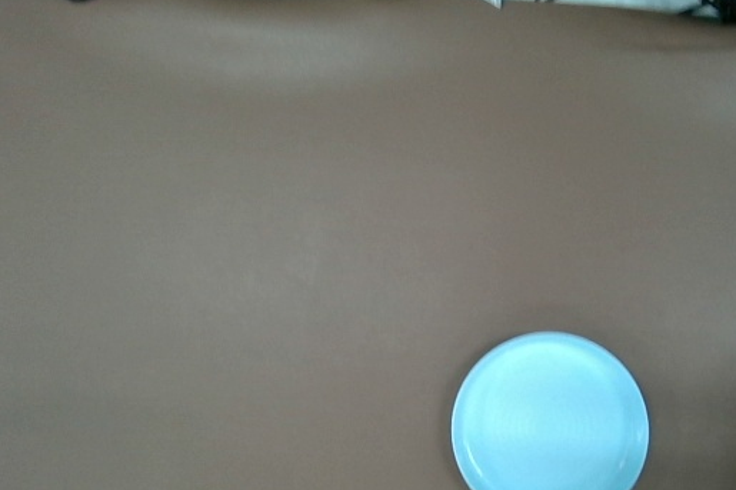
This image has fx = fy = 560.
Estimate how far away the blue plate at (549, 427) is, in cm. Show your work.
Real size ≈ 18.7 cm
Edge pixels: (455, 455), (643, 403)
Size in pixels = sqrt((643 - 455)^2 + (455 - 403)^2) = 195 px
Depth = focal length * real size / size in pixels = 560 * 18.7 / 195 = 53.7 cm
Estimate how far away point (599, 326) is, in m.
0.546
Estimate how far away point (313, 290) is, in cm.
56.7
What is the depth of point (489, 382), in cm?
54.6
